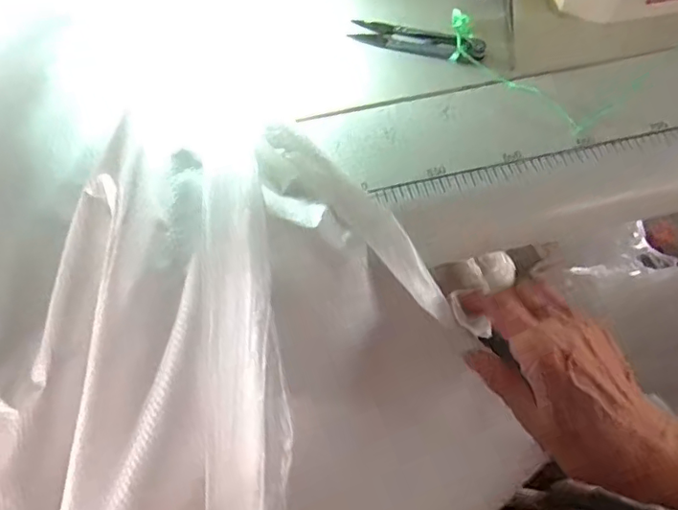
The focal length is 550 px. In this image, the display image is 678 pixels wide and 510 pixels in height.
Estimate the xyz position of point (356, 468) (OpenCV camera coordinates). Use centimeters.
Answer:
(1.1, 13.4, 34.6)

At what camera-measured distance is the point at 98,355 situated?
0.26 m

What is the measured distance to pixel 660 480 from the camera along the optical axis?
28.4 cm

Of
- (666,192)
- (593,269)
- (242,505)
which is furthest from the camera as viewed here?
(593,269)

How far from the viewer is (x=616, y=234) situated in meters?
0.84

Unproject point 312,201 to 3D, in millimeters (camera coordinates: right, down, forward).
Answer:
(-16, -32, 330)

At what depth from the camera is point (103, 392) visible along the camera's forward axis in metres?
0.26

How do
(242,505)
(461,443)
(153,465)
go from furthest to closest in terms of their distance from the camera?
1. (461,443)
2. (153,465)
3. (242,505)

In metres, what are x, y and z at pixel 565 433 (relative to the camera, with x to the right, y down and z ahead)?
(0.123, 0.097, 0.300)

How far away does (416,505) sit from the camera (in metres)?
0.34

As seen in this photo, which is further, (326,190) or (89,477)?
(326,190)

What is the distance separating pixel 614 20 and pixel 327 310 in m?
0.30

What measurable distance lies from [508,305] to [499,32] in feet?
0.66

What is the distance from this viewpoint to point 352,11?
1.333 ft

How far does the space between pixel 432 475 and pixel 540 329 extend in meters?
0.11

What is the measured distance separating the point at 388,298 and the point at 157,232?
13.8cm

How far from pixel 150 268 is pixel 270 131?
0.11 metres

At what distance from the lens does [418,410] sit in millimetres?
347

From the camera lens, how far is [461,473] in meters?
0.33

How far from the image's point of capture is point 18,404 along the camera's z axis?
0.27m

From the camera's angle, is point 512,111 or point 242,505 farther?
point 512,111

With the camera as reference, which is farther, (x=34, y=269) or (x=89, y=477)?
(x=34, y=269)

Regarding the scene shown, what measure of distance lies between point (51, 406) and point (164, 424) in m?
0.07
